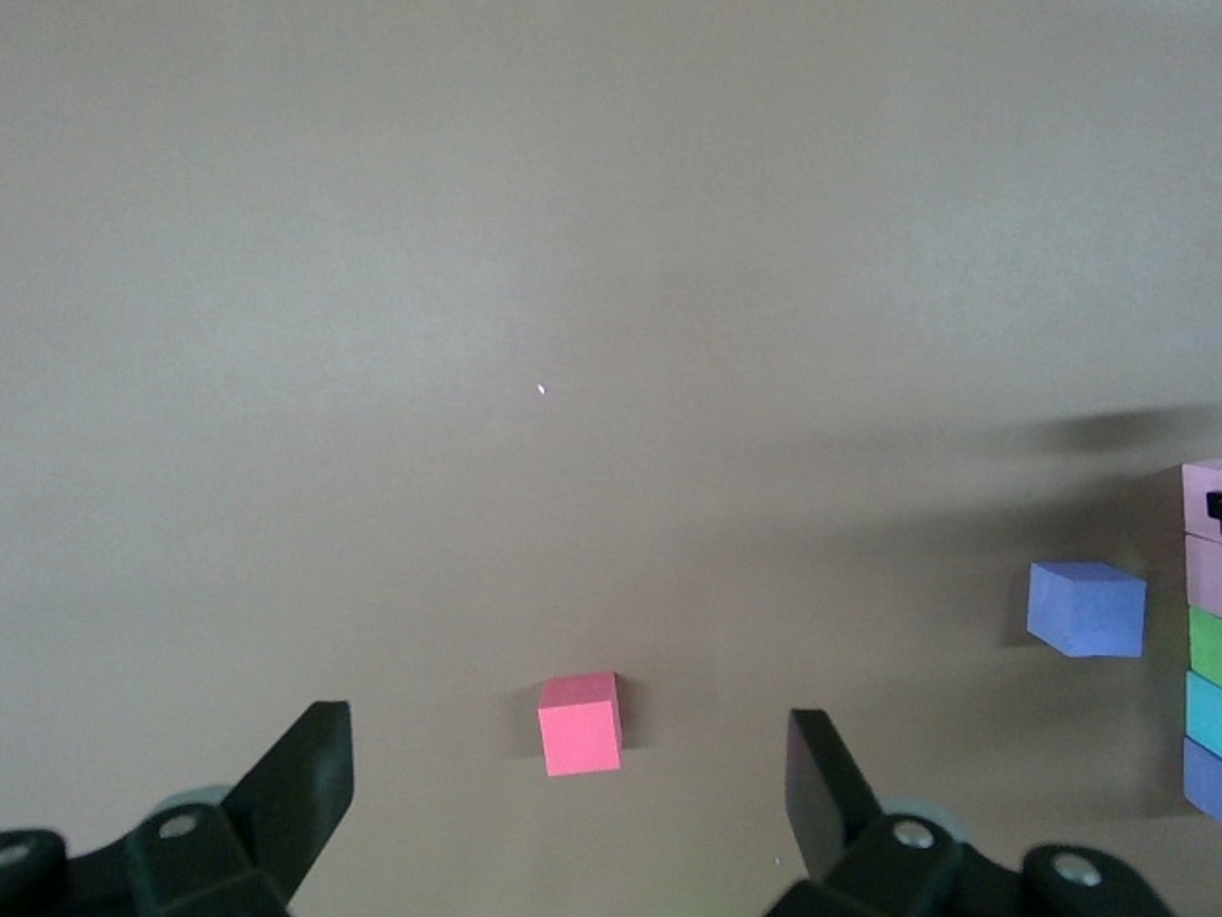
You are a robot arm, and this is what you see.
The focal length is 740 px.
The breadth of the pink block near [579, 705] is about 6.4 centimetres.
The purple block near [1194, 553] lies at roughly 62.6 centimetres from the camera.
